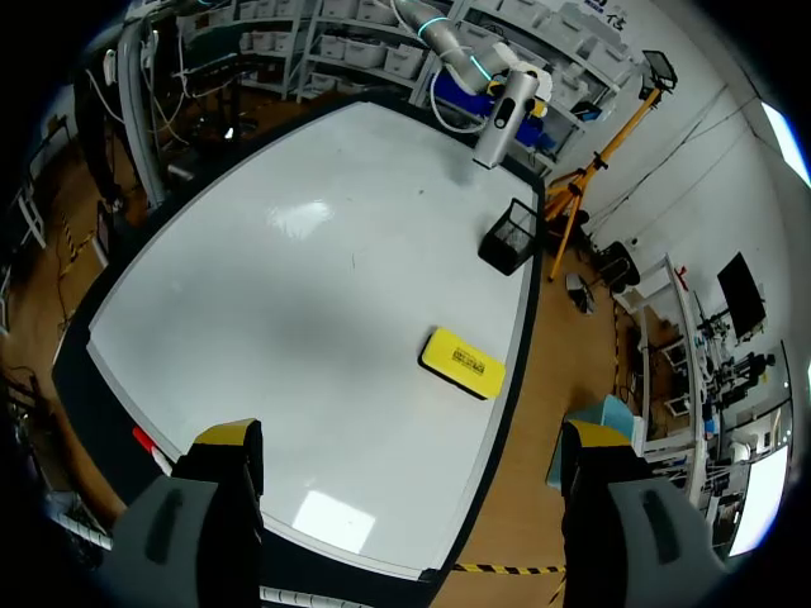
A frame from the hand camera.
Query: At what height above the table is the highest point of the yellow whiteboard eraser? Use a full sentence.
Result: The top of the yellow whiteboard eraser is 1.1 inches above the table.
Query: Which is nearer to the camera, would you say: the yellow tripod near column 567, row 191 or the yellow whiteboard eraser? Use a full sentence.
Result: Comparing how far the yellow tripod near column 567, row 191 and the yellow whiteboard eraser are from the camera, the nearer is the yellow whiteboard eraser.
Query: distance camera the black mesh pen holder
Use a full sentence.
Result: From where the picture was taken, the black mesh pen holder is about 15.0 inches away.
